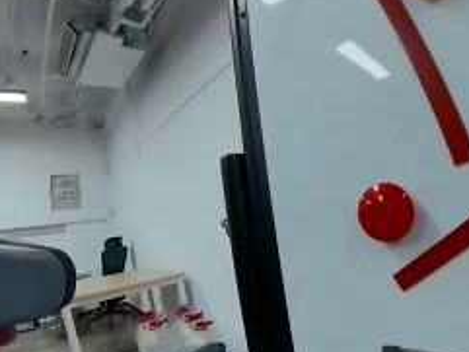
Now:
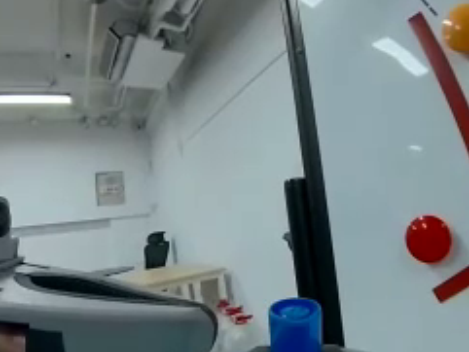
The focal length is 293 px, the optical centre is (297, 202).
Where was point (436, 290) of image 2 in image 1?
[398, 276]
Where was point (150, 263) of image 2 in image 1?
[108, 269]
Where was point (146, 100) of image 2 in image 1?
[104, 99]
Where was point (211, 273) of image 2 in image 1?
[170, 278]
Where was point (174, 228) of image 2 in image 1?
[132, 233]
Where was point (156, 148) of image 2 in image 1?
[114, 150]
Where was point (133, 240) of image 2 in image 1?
[89, 245]
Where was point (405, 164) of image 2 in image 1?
[356, 125]
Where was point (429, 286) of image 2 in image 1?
[388, 272]
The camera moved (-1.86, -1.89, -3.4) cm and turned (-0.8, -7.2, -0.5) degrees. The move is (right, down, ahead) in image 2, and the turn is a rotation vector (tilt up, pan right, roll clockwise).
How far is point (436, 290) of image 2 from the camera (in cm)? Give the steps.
Match in image 1: (398, 276)
Lens distortion: too large to triangulate
Depth by eye ≈ 17.3 cm
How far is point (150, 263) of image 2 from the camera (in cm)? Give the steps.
Match in image 1: (108, 269)
Lens distortion: too large to triangulate
Depth by eye ≈ 371.5 cm
